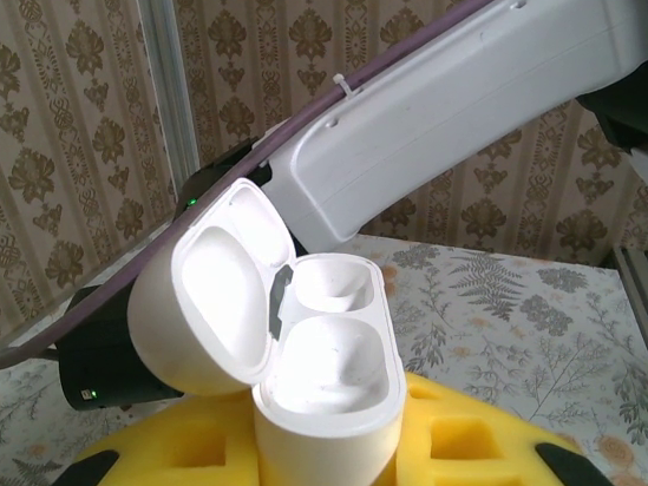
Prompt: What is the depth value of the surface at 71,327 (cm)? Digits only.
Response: 23.2

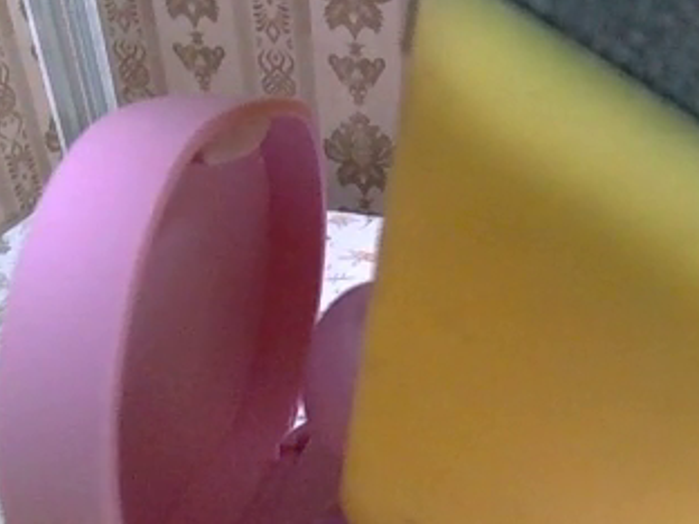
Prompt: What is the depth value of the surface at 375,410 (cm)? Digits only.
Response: 4.4

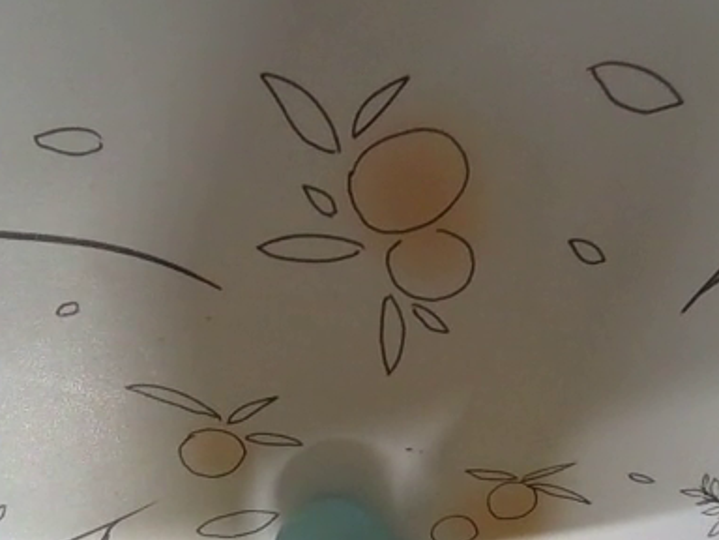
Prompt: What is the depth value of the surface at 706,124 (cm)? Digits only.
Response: 7.8

